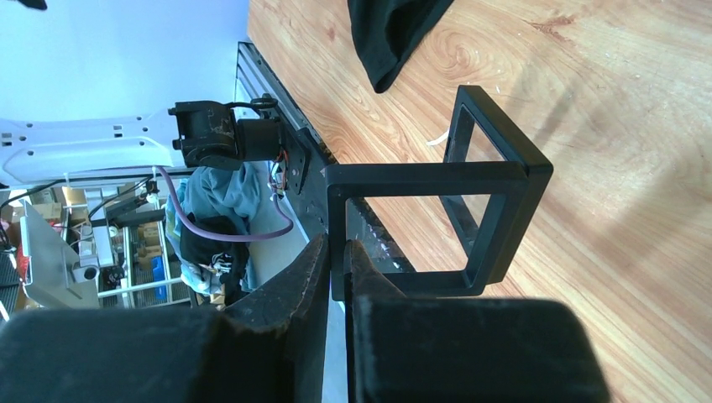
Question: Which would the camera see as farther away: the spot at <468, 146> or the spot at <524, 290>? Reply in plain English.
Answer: I think the spot at <524, 290>.

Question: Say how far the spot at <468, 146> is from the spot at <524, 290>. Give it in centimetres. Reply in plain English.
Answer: Estimated: 10.7 centimeters.

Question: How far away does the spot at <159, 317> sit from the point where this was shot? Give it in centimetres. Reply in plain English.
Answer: Around 3.4 centimeters.

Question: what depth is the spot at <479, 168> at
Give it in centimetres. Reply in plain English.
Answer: Roughly 12.3 centimeters.

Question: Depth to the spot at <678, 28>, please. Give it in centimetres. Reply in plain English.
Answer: Its depth is about 14.6 centimeters.

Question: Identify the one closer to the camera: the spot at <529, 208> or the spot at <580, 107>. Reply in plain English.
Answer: The spot at <529, 208> is closer to the camera.

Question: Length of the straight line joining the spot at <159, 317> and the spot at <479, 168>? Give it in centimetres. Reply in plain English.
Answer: That's roughly 11.1 centimeters.

